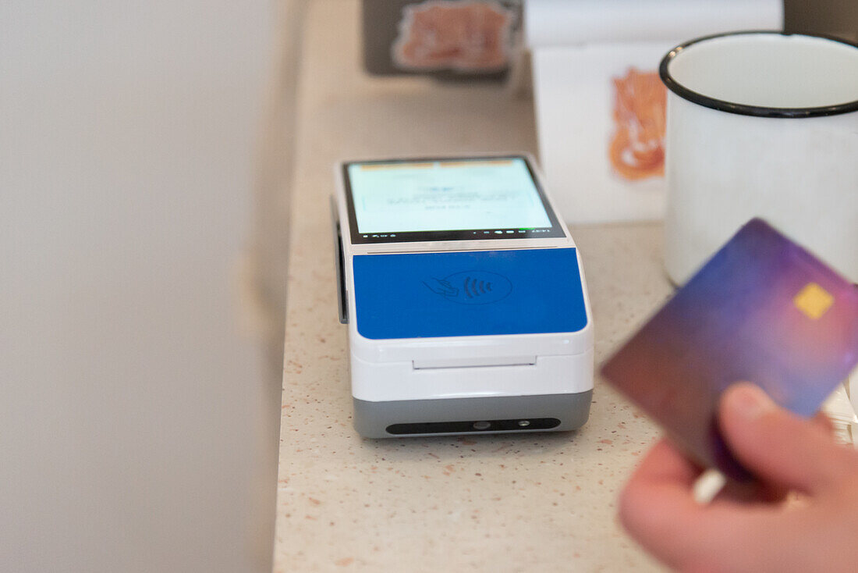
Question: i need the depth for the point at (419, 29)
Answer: 29.5 inches.

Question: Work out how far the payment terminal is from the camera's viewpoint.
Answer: 19.1 inches.

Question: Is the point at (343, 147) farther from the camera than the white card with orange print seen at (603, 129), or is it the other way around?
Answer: The point at (343, 147).

